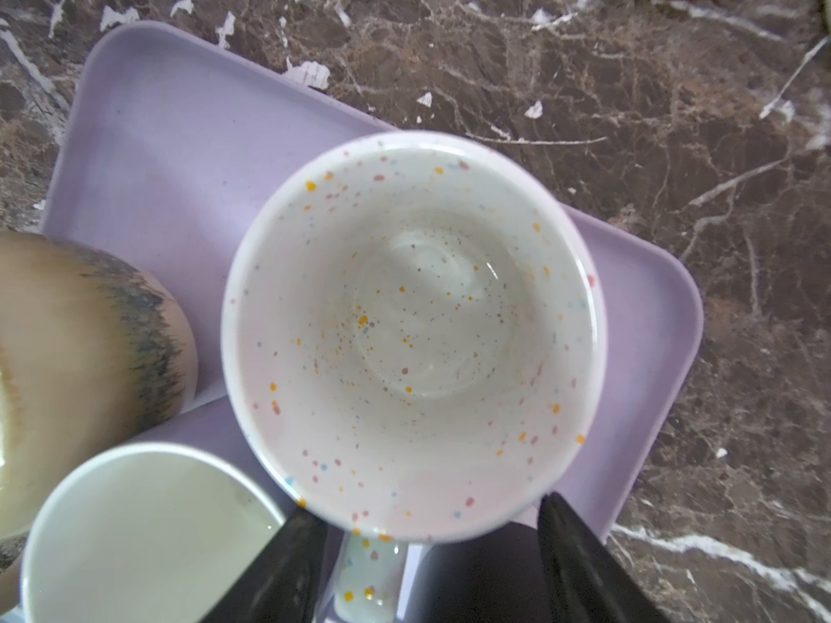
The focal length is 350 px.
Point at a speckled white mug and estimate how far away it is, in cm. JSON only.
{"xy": [416, 312], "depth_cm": 15.0}
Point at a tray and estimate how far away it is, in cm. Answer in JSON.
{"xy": [189, 129], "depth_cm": 17.5}
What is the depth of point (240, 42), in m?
0.174
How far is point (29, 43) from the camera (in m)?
0.180
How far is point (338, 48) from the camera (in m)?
0.171
